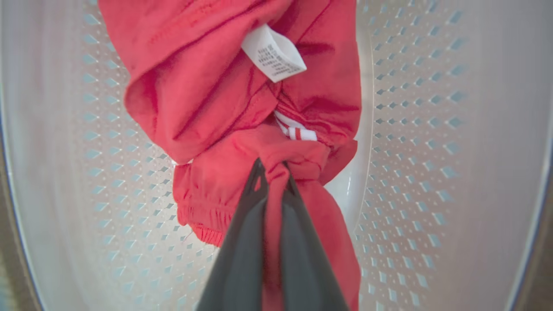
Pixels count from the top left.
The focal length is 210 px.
[INFO] depth to pixel (119,80): 164 millimetres
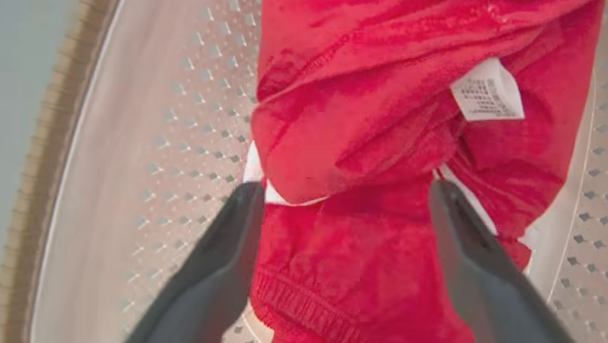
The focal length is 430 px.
[INFO] depth to pixel (362,109): 166 millimetres
